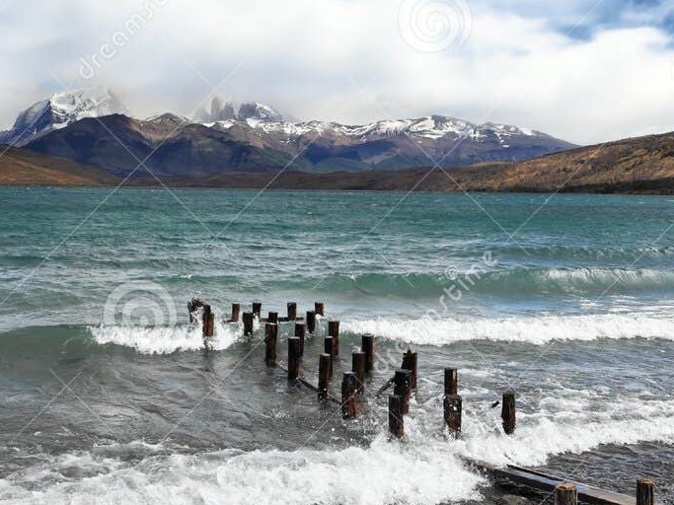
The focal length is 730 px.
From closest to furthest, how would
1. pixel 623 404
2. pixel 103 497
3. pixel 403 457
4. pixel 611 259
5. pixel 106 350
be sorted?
pixel 103 497 → pixel 403 457 → pixel 623 404 → pixel 106 350 → pixel 611 259

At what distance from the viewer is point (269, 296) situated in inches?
1130

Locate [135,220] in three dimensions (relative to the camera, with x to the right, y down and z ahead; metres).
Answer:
(-21.14, -3.35, 75.22)

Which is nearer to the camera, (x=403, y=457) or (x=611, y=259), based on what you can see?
(x=403, y=457)

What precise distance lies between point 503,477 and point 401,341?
9.99 metres

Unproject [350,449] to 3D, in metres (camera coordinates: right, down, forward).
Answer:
(0.18, 3.15, 12.16)

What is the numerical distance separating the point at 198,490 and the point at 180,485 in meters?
0.32

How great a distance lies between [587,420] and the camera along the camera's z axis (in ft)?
46.0

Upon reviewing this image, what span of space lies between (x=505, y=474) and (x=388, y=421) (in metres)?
3.22

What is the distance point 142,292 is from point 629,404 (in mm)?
19076

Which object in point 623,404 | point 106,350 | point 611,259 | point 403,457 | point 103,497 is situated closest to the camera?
point 103,497

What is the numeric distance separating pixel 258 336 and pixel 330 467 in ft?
36.6

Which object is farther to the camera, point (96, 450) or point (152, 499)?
point (96, 450)

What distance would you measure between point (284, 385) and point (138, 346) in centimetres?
497

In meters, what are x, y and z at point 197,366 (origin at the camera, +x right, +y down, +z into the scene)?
(-3.44, 2.77, 18.02)

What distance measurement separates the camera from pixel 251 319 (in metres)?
21.0

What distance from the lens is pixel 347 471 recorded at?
35.7 ft

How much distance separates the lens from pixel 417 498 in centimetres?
1033

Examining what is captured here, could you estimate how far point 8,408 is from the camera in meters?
13.8

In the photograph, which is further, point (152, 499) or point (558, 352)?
point (558, 352)

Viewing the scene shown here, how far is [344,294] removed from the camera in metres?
30.0

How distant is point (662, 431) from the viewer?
13482 mm

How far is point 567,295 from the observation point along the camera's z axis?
30040mm
